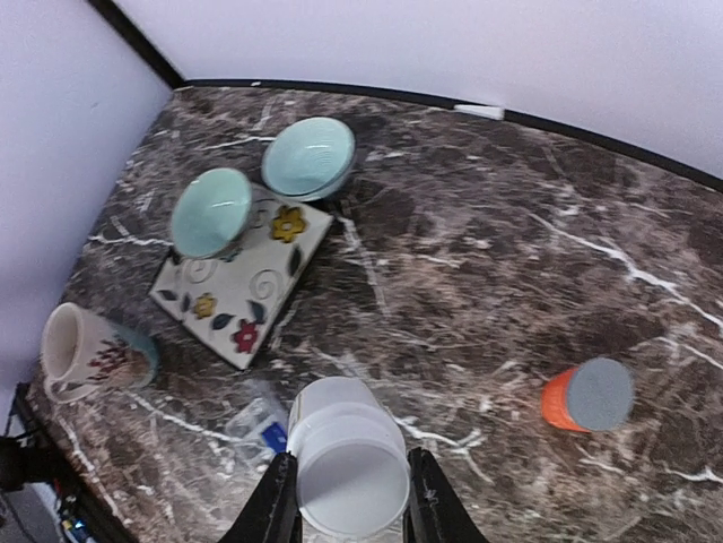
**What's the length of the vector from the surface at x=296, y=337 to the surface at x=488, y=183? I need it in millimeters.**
Roughly 275 millimeters

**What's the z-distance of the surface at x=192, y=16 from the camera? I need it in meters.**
Roughly 0.505 meters

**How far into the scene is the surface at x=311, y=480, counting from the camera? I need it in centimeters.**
Roughly 8.2 centimeters

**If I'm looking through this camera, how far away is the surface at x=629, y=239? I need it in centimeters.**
Roughly 33.9 centimeters

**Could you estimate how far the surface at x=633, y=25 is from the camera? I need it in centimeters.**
Roughly 24.8 centimeters

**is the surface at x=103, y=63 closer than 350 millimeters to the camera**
No

